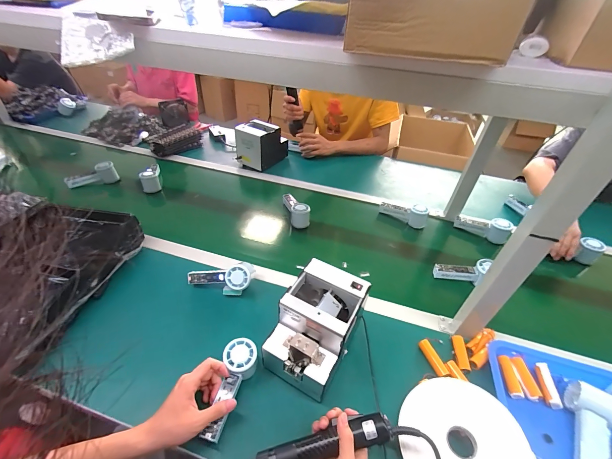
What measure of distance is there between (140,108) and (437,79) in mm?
1534

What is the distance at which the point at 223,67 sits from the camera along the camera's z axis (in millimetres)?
449

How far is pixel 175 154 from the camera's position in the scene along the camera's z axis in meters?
1.169

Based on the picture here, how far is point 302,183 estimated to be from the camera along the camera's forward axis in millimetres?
1044

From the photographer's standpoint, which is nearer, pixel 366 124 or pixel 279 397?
pixel 279 397

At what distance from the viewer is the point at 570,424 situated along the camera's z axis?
0.482 m

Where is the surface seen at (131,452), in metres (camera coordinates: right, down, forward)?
(-0.244, 0.311, 0.392)

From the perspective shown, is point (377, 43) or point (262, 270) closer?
point (377, 43)

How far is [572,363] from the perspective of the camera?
0.553 m

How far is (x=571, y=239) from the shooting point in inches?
31.60

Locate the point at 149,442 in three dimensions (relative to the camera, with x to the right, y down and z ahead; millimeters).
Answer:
(-220, 300, 397)

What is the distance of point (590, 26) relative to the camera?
0.332 m

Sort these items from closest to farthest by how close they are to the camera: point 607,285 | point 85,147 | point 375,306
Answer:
point 375,306 < point 607,285 < point 85,147

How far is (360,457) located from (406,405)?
11.7 cm

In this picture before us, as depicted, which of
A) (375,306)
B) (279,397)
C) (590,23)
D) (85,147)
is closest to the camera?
(590,23)

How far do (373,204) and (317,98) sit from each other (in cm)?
67.6

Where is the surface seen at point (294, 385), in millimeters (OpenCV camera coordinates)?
(-21, 284, 511)

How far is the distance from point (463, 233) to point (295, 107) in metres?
0.785

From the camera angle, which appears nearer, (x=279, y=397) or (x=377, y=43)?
(x=377, y=43)

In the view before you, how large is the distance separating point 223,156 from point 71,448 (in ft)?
3.331

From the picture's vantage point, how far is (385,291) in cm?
79.2

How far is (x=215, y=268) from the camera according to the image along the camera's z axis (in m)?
0.723

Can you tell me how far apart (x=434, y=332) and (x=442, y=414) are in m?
0.185
